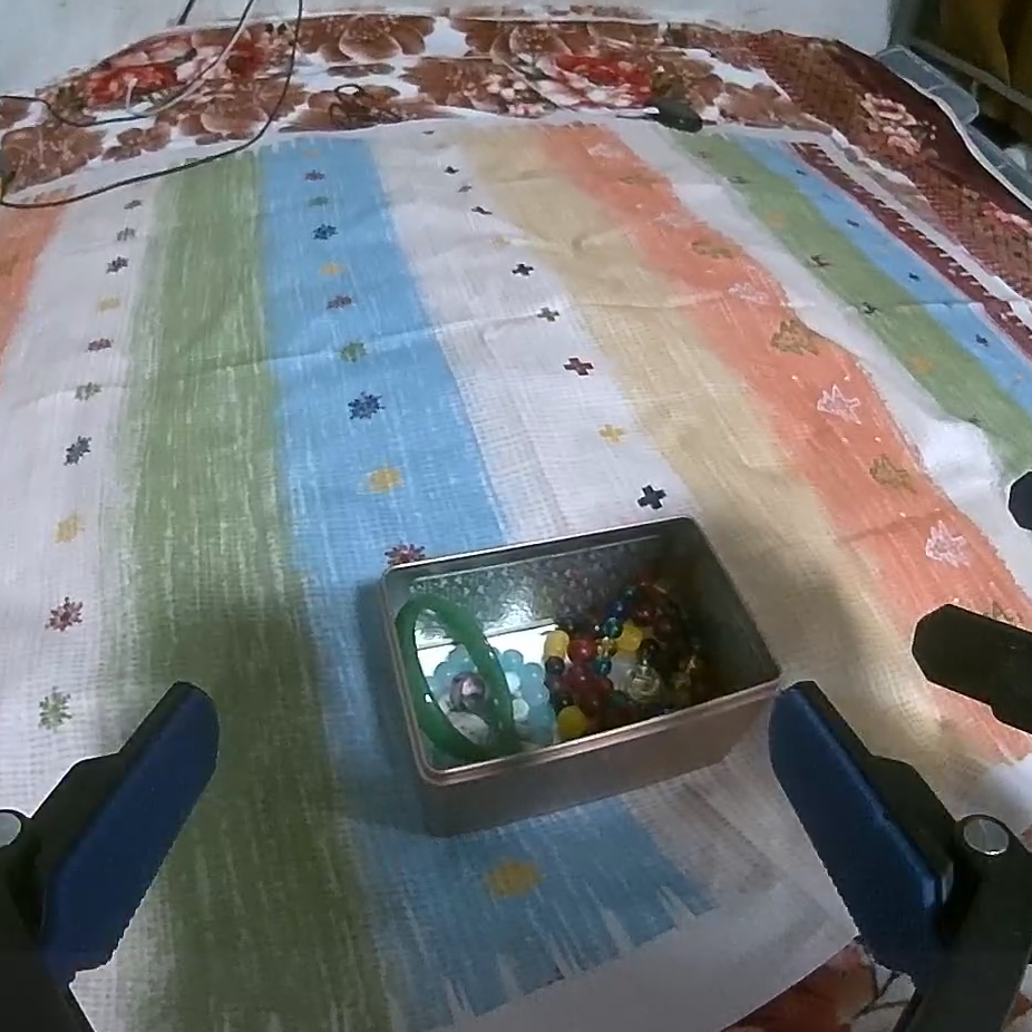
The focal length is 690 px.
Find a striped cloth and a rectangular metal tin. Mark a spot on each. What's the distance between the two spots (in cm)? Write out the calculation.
Striped cloth: pixel (370, 347), depth ≈ 45.7 cm
Rectangular metal tin: pixel (716, 737), depth ≈ 25.4 cm
Gap across the image ≈ 26.5 cm
Depth gap = 45.7 − 25.4 = 20.3 cm
Total distance = √(gap across the image² + depth gap²) = √(26.5² + 20.3²) = 33.4 cm
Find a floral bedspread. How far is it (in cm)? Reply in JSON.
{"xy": [548, 68], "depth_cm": 83.6}
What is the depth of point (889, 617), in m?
0.339
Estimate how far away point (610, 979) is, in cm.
18.7
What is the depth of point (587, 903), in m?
0.218
